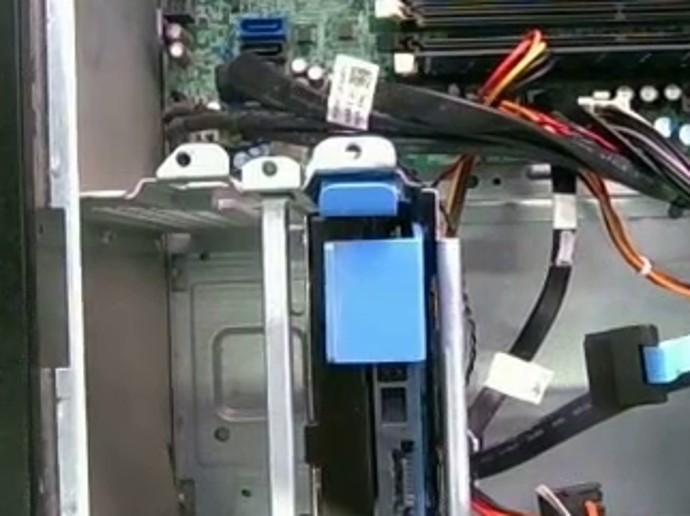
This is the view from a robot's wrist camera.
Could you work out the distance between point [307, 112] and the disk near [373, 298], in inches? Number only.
3.8

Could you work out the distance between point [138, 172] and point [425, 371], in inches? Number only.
5.7

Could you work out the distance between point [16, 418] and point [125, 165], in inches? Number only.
4.9

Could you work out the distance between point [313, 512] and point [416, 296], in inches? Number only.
2.1

